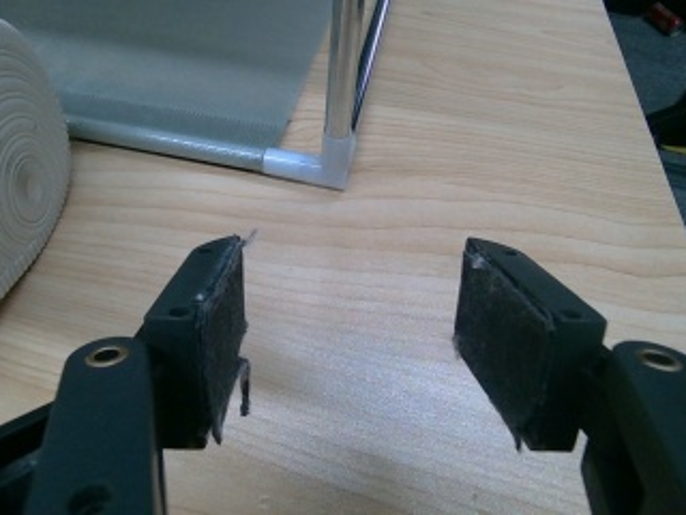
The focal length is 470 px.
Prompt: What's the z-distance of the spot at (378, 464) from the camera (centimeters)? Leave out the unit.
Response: 13.2

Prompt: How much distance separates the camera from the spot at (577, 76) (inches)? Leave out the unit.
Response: 10.5

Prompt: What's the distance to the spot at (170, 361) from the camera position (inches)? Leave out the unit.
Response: 2.8

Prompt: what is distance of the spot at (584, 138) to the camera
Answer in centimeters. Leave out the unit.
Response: 23.2

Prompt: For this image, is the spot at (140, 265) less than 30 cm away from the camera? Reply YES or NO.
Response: YES

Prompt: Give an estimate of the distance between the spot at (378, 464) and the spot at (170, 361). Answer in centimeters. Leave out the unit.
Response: 8.3

